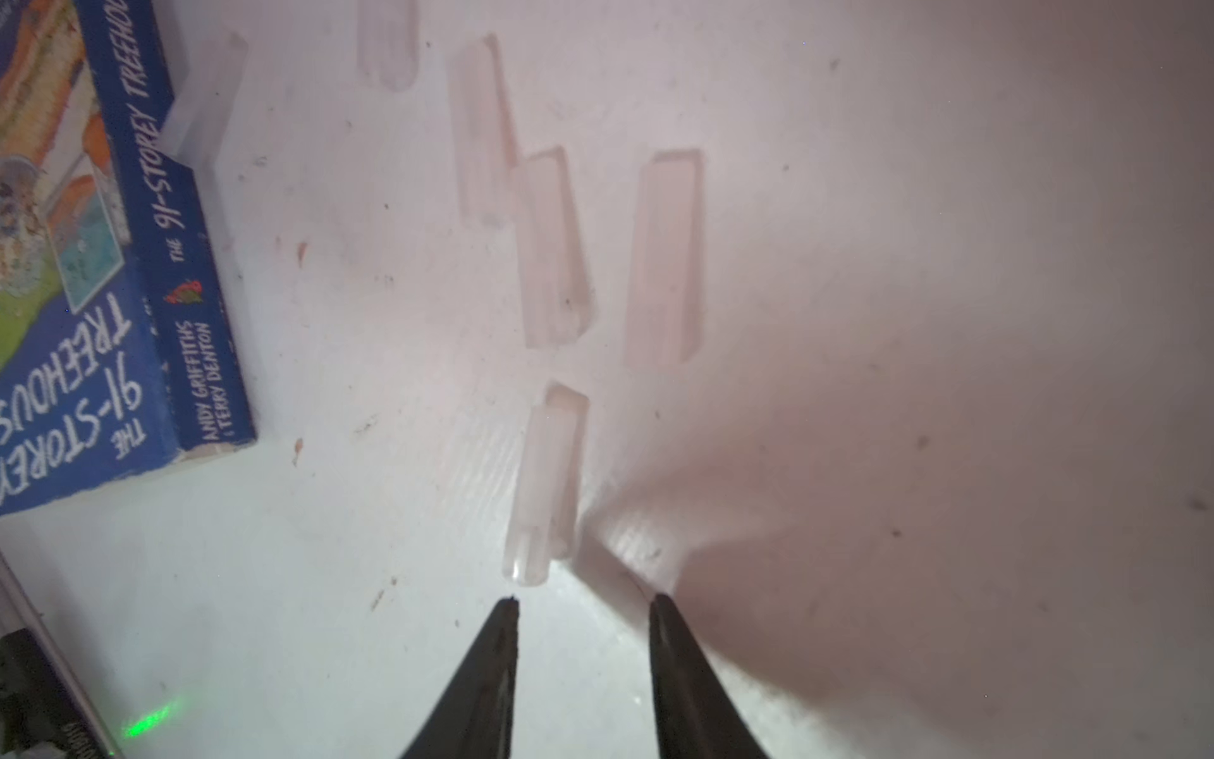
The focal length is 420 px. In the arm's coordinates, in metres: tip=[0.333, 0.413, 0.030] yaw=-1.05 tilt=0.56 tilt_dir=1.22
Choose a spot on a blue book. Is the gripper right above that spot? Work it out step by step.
Blue book: pixel (124, 399)
Going straight down, the gripper lands at: (610, 588)
Gap right in the picture ≈ -0.170 m
Gap up in the picture ≈ 0.040 m
Picture right, in the arm's axes = (cos(yaw), sin(yaw)) = (cos(-1.05), sin(-1.05)) = (0.498, -0.867)
Picture up, in the arm's axes = (-sin(yaw), cos(yaw)) = (0.867, 0.498)
Move = gap right × picture right + gap up × picture up = -0.170 × (0.498, -0.867) + 0.040 × (0.867, 0.498) = (-0.050, 0.167) m
Target = tip + move = (0.333, 0.413) + (-0.050, 0.167) = (0.283, 0.580) m
Length of the move = √((-0.050)² + 0.167²) = 0.174 m
Lined up (within 0.02 m)? 0.174 ≥ 0.02, so no
